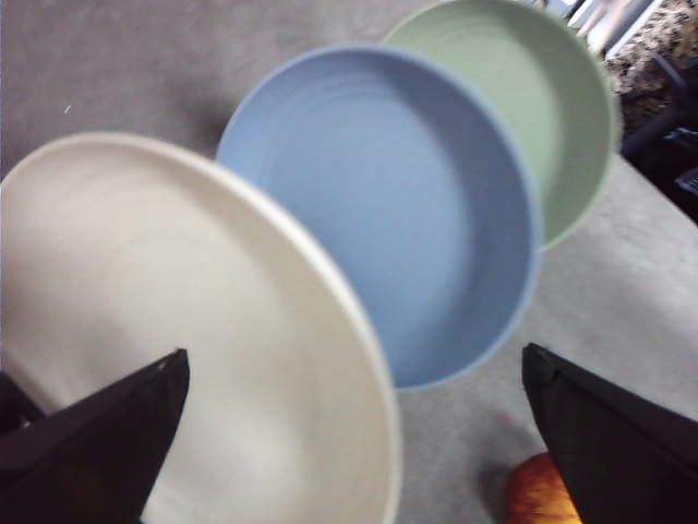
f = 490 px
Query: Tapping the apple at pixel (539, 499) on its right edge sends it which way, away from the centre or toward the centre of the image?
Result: toward the centre
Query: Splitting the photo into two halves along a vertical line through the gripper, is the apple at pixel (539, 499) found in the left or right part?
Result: right
